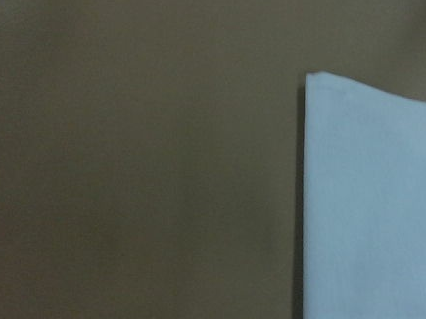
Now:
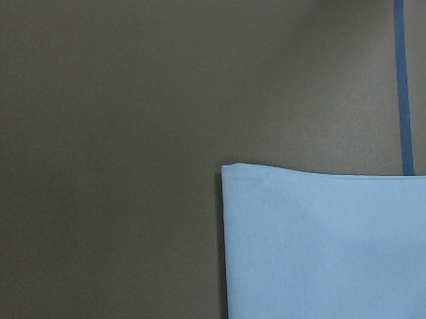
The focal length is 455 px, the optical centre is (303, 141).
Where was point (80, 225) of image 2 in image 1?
[204, 223]
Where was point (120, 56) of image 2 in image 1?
[239, 45]
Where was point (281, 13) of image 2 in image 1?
[401, 0]
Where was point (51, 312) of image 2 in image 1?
[176, 315]
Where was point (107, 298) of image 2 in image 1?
[232, 304]
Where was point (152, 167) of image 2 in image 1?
[273, 164]
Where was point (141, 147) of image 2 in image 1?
[262, 142]
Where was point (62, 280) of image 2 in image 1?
[186, 281]
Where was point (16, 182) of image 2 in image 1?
[140, 175]
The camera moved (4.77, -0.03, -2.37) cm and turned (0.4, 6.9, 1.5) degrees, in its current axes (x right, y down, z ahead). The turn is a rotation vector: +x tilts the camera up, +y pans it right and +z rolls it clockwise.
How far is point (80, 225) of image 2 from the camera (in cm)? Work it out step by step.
Match in image 1: (204, 223)
Lens distortion: small
Without the rotation = (204, 223) rotated by (-0.4, -6.9, -1.5) degrees = (147, 233)
Disparity in x = 147 - 80 = 67 px
Pixels from centre = 147 - 303 = -156 px
Depth = (focal length * move right - pixels from centre * move ahead) / disparity = (455 * 4.77 - (-156) * (-2.37)) / 67 = (2170.35 - 369.72) / 67 = 1800.63 / 67 = 26.9 cm
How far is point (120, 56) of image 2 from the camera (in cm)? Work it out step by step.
Match in image 1: (239, 45)
Lens distortion: small
Without the rotation = (239, 45) rotated by (-0.4, -6.9, -1.5) degrees = (179, 48)
Disparity in x = 179 - 120 = 59 px
Pixels from centre = 179 - 303 = -124 px
Depth = (focal length * move right - pixels from centre * move ahead) / disparity = (455 * 4.77 - (-124) * (-2.37)) / 59 = (2170.35 - 293.88) / 59 = 1876.47 / 59 = 31.8 cm
